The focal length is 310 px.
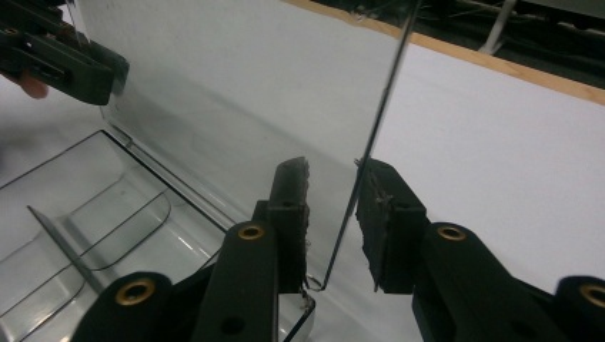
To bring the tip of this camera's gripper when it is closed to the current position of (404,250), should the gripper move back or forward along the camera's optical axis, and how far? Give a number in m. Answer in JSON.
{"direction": "back", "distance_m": 0.035}

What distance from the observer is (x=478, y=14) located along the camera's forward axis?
69.91 inches

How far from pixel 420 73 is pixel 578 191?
17.2 cm

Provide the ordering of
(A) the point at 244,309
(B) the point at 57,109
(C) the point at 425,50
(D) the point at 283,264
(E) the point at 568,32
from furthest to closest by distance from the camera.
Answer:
(E) the point at 568,32
(C) the point at 425,50
(B) the point at 57,109
(D) the point at 283,264
(A) the point at 244,309

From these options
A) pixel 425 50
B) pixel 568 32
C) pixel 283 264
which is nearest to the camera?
pixel 283 264

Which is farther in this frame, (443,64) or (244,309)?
(443,64)

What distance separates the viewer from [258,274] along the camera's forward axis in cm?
5.8

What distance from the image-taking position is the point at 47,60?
162 millimetres

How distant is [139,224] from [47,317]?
68mm

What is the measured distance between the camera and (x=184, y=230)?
20.8 cm

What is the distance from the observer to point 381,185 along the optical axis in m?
0.08

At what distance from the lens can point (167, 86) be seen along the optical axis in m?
0.16

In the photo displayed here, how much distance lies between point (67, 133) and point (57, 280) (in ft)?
0.48

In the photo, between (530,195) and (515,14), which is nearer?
(530,195)

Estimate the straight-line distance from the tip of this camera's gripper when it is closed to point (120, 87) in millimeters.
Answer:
153

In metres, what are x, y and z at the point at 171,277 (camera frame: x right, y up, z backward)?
(-0.079, -0.065, -0.188)

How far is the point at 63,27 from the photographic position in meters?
0.19

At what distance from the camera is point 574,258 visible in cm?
19.0

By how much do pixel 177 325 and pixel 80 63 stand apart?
0.16 metres

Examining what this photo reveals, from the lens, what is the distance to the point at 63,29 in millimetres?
190

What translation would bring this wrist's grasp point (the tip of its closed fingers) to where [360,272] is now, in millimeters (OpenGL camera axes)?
(27, -56, -76)

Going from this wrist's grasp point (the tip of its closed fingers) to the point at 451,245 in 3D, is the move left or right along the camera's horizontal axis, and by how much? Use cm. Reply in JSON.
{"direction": "right", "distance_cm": 2.4}

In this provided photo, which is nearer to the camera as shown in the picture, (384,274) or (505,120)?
(384,274)

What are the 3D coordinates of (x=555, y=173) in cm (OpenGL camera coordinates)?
(19.2, -0.2, -23.3)

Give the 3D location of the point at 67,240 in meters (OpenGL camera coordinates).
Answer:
(-0.157, -0.047, -0.206)

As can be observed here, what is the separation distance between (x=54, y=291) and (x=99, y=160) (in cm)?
10.8

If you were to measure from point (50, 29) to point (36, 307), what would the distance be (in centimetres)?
16.6
